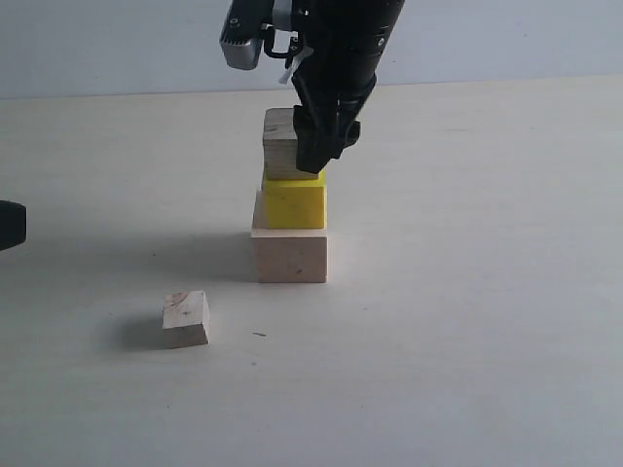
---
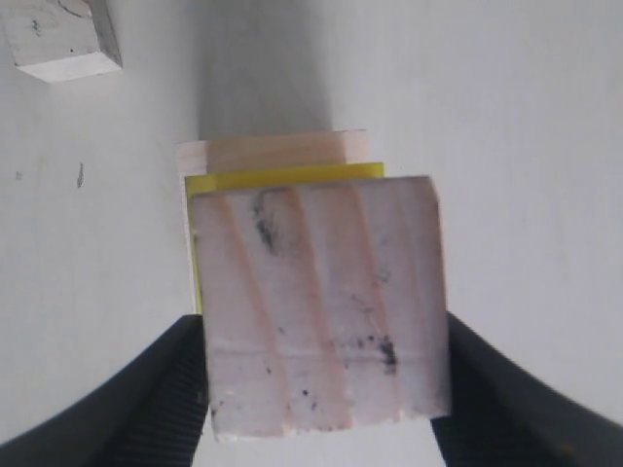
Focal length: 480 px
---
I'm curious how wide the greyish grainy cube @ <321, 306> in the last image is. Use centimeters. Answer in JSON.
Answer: {"estimate_cm": 5.2}
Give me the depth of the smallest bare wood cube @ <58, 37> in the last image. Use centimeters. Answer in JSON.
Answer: {"estimate_cm": 24.1}
